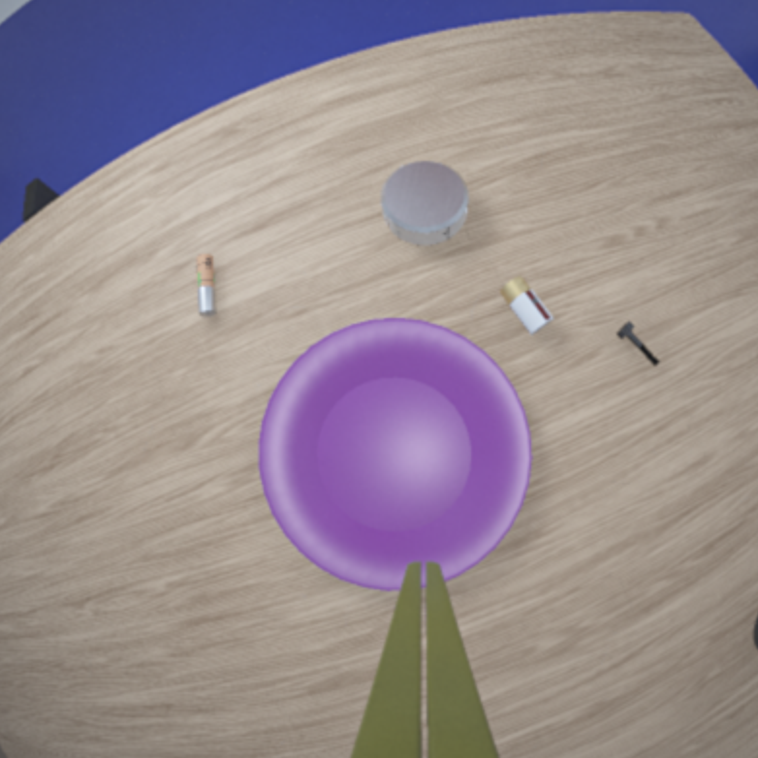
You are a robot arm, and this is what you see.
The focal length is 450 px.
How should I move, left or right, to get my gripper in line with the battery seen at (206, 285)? Left
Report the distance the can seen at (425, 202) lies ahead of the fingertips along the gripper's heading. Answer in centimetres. 35.5 centimetres
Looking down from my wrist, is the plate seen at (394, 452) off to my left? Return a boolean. True
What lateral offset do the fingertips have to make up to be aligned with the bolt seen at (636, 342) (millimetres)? Right: 204 millimetres
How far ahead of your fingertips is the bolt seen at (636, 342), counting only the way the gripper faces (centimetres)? 30.6 centimetres
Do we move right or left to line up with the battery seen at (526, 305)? Right
